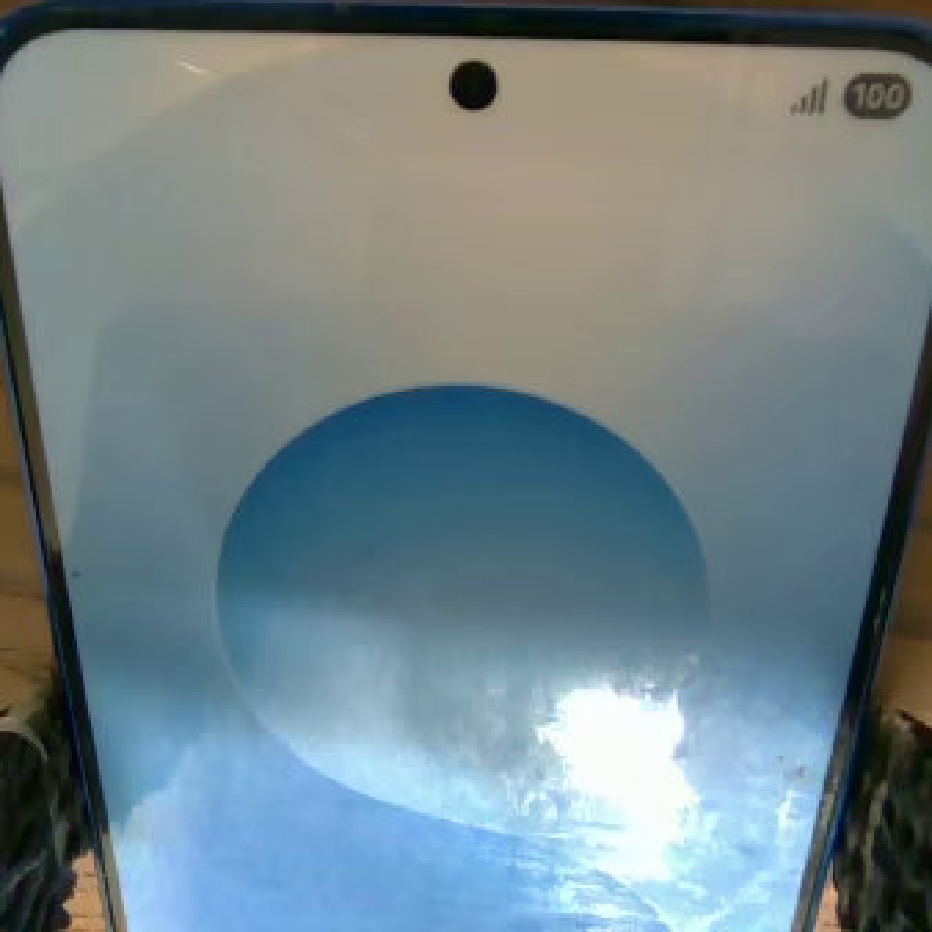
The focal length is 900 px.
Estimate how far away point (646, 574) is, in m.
0.080
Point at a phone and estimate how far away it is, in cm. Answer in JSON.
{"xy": [478, 279], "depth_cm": 7.0}
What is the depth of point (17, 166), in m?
0.068
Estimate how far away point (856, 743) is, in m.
0.088
